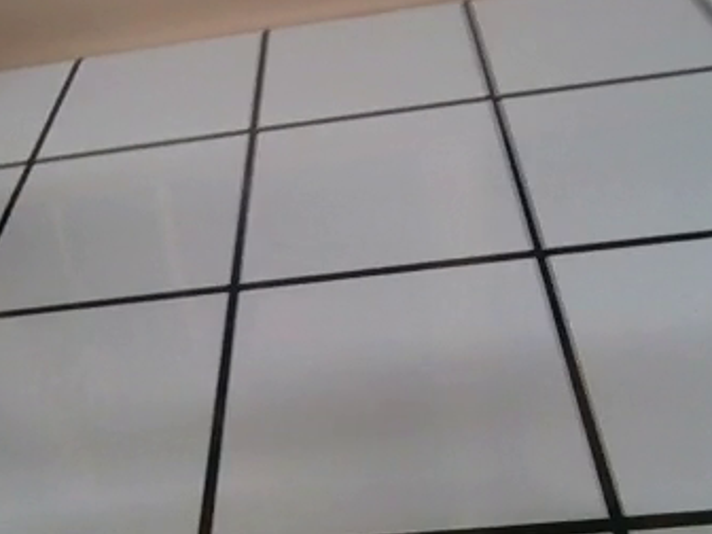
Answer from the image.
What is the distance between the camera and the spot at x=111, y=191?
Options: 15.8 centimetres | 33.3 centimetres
33.3 centimetres
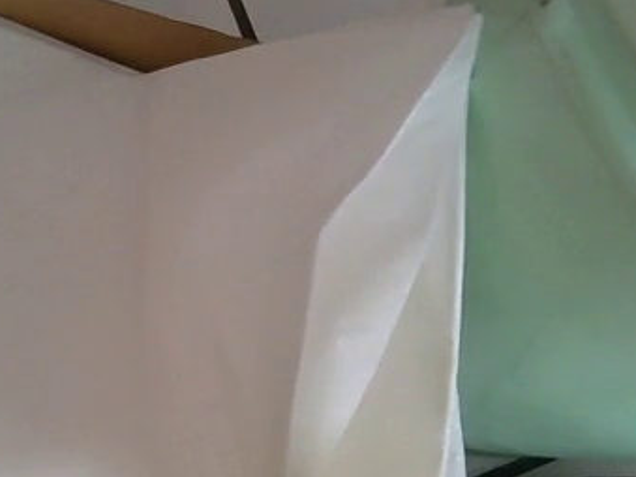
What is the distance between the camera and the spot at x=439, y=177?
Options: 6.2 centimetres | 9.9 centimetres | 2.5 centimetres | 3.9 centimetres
9.9 centimetres
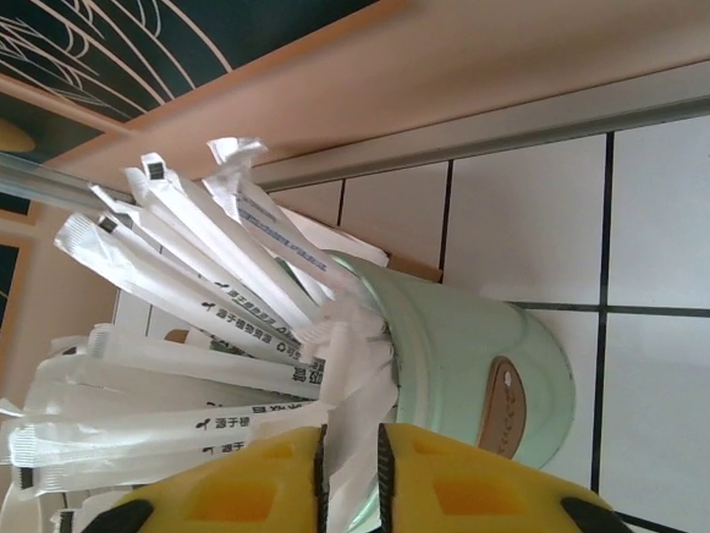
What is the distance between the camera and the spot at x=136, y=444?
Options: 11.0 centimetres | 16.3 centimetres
16.3 centimetres
